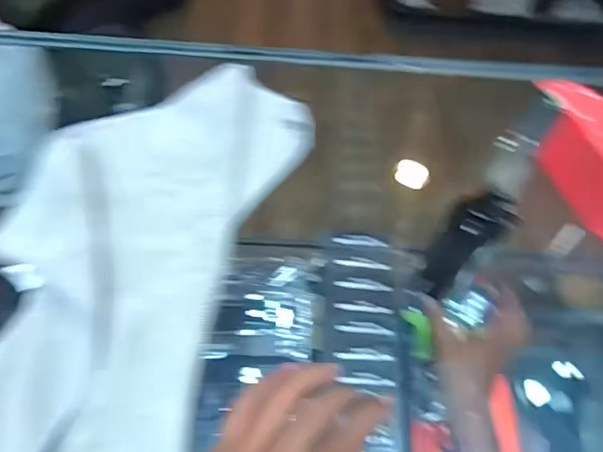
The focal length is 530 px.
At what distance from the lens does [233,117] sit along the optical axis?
43.8cm

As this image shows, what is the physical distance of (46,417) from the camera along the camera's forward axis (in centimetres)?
29.4

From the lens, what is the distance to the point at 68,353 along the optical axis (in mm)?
320

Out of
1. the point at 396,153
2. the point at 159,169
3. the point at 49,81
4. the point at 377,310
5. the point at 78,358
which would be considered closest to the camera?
the point at 78,358

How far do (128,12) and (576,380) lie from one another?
221.1cm

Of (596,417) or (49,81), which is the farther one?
(49,81)

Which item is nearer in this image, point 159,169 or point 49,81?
point 159,169

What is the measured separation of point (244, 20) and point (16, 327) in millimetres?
2284

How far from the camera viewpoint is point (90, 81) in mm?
1728

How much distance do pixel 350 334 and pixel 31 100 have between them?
55.08 inches

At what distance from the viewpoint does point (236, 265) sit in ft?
2.232

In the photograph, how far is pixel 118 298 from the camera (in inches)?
13.53

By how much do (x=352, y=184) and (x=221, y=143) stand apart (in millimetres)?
441

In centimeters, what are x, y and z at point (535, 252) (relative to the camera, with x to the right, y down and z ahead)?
(47.2, 5.6, 107.5)

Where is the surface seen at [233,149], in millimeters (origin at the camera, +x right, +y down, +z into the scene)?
(-54, -58, 420)

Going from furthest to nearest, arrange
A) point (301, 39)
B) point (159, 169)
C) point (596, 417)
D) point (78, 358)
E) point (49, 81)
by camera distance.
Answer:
point (301, 39)
point (49, 81)
point (596, 417)
point (159, 169)
point (78, 358)

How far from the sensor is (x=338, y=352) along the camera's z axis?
2.087 ft

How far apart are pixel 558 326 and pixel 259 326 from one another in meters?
0.679

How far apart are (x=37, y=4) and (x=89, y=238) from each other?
1.701 meters

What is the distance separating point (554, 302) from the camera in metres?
1.047

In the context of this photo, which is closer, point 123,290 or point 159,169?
point 123,290

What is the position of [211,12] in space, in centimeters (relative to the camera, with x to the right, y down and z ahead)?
(-39.5, -92.4, 240.0)

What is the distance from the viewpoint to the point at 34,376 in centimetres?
30.8
